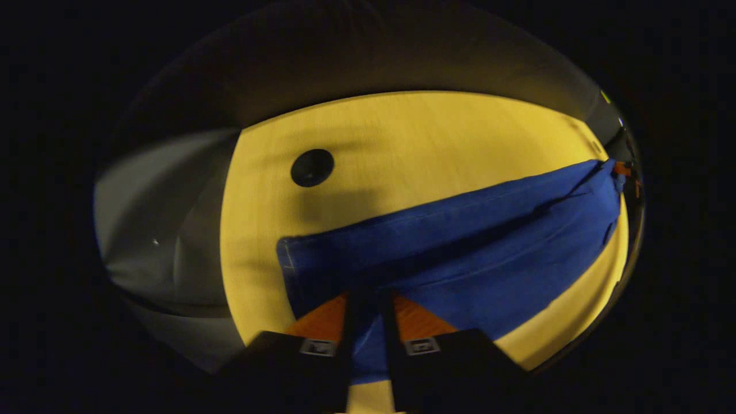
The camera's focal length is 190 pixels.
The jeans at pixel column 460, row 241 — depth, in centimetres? 16.1
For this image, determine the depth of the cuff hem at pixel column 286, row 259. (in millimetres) 175
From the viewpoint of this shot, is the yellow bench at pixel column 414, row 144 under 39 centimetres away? yes
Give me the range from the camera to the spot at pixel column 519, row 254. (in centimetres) 14.7
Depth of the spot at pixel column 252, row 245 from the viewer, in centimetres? 18.6
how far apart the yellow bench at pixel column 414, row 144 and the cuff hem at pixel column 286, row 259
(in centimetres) 21.2
